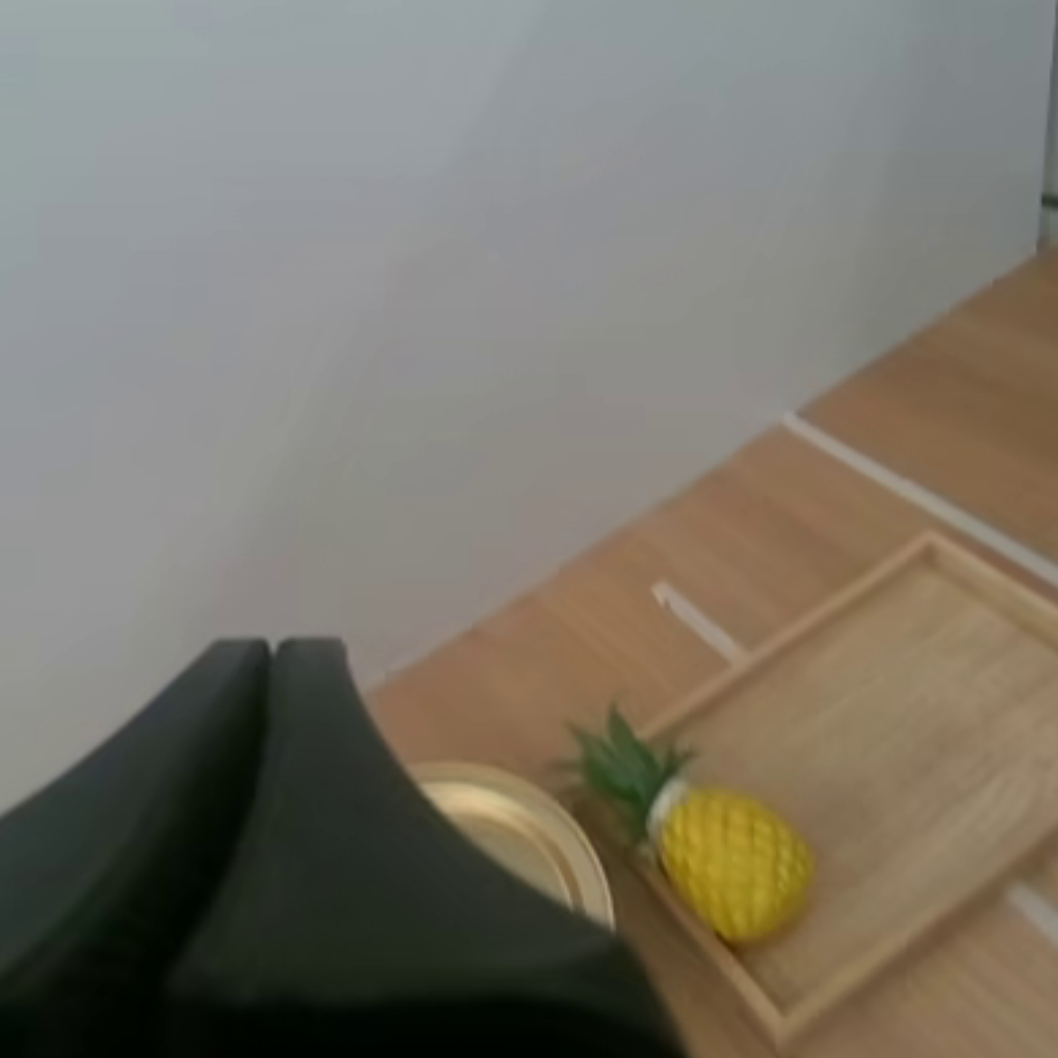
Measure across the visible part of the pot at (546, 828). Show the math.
True size ≈ 10.5 cm
Opposite edges: (442, 763), (612, 899)
Apparent size = sqrt((612 - 442)^2 + (899 - 763)^2) = 218 px
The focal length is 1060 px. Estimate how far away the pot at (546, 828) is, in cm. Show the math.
Distance from the camera = focal length * true size / apparent size = 1060 * 10.5 / 218 = 51.1 cm
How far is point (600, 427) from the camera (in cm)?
65.7
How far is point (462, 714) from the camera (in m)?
0.636
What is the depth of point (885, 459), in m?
0.686
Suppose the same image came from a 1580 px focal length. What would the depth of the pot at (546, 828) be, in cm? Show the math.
Distance from the camera = focal length * true size / apparent size = 1580 * 10.5 / 218 = 76.1 cm
